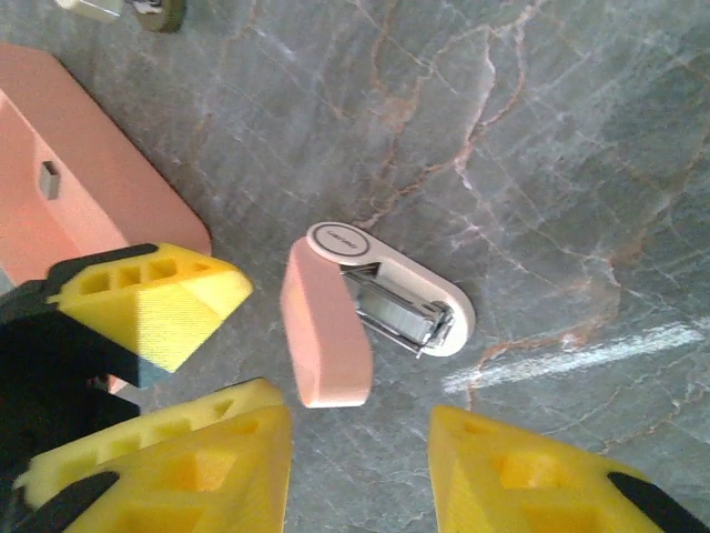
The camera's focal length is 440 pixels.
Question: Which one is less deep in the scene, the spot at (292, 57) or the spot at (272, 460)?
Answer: The spot at (272, 460).

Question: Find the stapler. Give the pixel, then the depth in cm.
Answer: (377, 305), 15.4 cm

